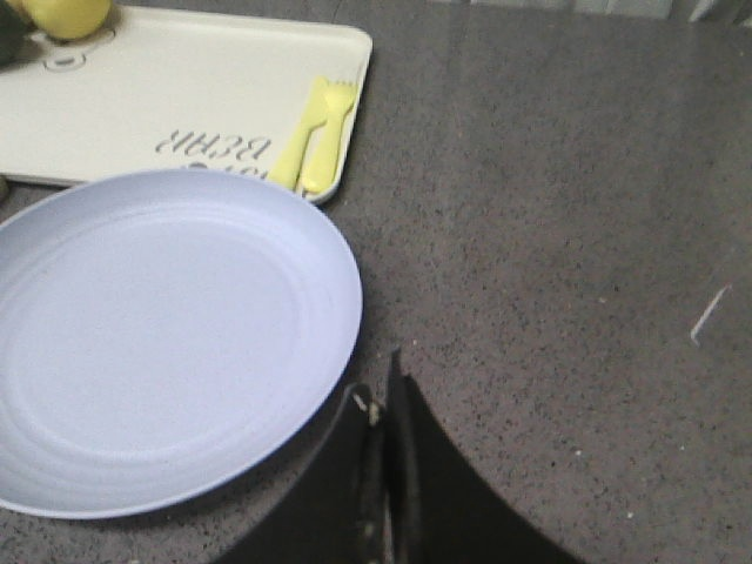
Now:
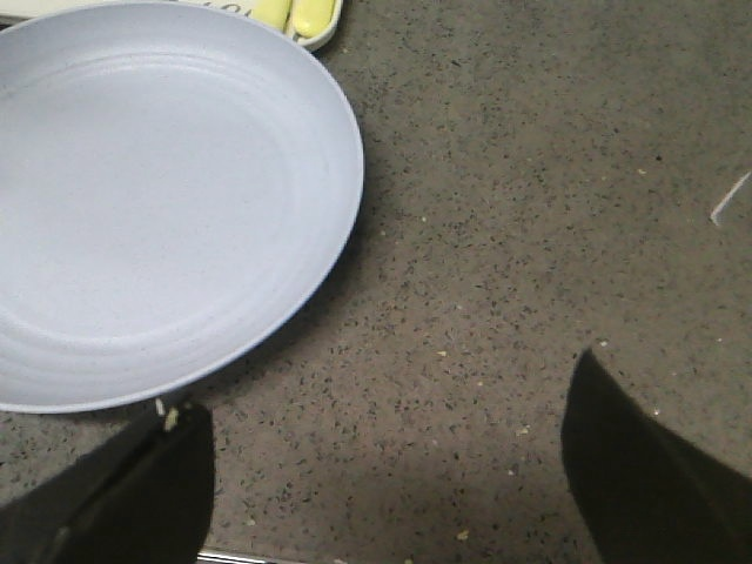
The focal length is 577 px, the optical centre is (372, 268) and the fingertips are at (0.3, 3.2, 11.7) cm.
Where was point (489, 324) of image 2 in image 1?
[475, 436]
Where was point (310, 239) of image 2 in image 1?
[316, 361]
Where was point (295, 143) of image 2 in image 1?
[303, 280]
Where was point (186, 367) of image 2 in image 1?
[203, 477]
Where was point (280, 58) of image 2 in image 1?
[289, 210]
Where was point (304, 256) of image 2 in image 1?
[310, 377]
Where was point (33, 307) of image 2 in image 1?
[70, 425]
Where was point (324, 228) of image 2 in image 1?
[328, 352]
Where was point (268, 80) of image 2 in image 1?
[279, 228]
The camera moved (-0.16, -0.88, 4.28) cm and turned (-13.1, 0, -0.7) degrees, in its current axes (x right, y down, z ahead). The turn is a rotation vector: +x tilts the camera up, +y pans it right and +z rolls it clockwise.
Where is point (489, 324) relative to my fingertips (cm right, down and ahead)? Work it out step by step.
Match in image 1: (475, 436)
Lens distortion: small, but there's too little parallax to triangulate reliably
Depth by eye ~ 26.0 cm
Right of the camera = (x - centre x) * depth / focal length = (489 - 372) * 26.0 / 577 = 5.3 cm
Down from the camera = (y - centre y) * depth / focal length = (324 - 268) * 26.0 / 577 = 2.5 cm
From the fingertips = (right, down, depth) - fingertips = (5.3, 2.5, 26.0) - (0.3, 3.2, 11.7) = (5.0, -0.7, 14.3) cm
Between the fingers? no
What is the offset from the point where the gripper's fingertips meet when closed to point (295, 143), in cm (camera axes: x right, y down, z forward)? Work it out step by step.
Match in image 1: (303, 280)
Lens distortion: small
Corrected for the turn = (303, 280) rotated by (13.1, 0, 0.7) degrees = (302, 145)
Shift in x = 302 - 295 = 7 px, too small to triangulate
Depth by eye ~ 29.8 cm
Right of the camera = (x - centre x) * depth / focal length = (295 - 372) * 29.8 / 577 = -4.0 cm
Down from the camera = (y - centre y) * depth / focal length = (143 - 268) * 29.8 / 577 = -6.5 cm
From the fingertips = (right, down, depth) - fingertips = (-4.0, -6.5, 29.8) - (0.3, 3.2, 11.7) = (-4.3, -9.7, 18.1) cm
Between the fingers? no
